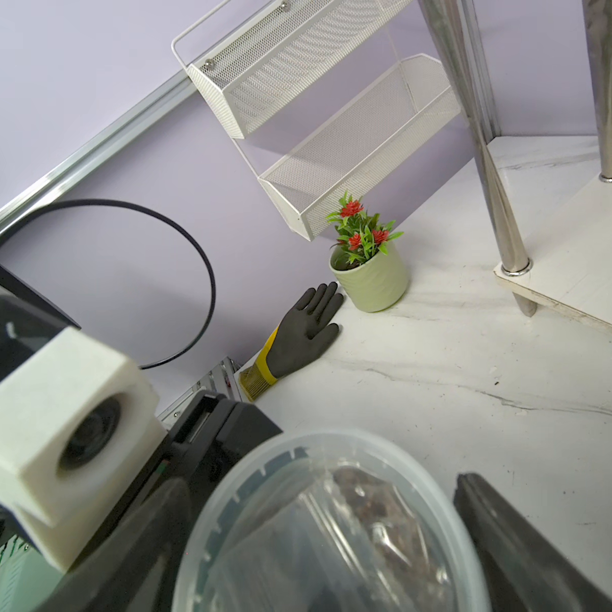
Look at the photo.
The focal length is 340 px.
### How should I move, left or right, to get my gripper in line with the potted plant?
To grasp the potted plant, the jaws have to slide right.

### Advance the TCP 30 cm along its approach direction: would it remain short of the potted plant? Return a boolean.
True

